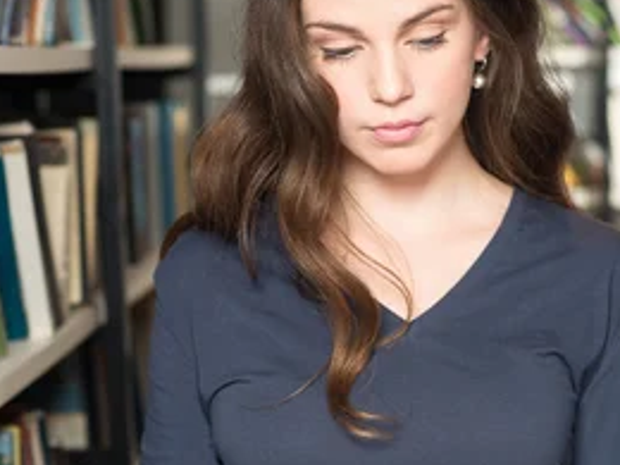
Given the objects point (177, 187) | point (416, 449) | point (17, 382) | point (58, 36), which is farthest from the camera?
point (177, 187)

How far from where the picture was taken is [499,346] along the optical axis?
64.9 inches

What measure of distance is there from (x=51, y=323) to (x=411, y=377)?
0.93 m

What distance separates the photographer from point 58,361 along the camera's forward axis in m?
2.63

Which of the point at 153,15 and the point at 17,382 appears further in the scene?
the point at 153,15

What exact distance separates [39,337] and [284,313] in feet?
2.65

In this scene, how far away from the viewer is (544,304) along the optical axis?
1.66m

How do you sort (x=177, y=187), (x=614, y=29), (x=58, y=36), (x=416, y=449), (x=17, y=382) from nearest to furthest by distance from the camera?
(x=416, y=449) → (x=17, y=382) → (x=58, y=36) → (x=177, y=187) → (x=614, y=29)

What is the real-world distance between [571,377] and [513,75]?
0.32 metres

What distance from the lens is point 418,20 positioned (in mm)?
1649

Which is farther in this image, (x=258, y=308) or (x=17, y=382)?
(x=17, y=382)

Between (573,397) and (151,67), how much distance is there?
219 centimetres

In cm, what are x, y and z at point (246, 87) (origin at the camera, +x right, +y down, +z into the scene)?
(-6, -14, 177)

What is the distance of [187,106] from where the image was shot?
4.10 m

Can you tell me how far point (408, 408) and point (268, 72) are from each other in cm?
35

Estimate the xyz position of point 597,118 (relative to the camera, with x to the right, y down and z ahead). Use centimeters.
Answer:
(73, -29, 456)

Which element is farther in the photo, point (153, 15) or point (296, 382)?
point (153, 15)

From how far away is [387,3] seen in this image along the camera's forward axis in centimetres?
165

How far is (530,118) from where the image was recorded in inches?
70.6

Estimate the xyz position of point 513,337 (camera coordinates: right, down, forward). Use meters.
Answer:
(0.19, 0.10, 1.65)

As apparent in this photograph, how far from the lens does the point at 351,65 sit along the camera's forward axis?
1.66 metres

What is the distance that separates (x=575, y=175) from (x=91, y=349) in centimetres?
196

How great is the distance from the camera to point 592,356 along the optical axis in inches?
64.9
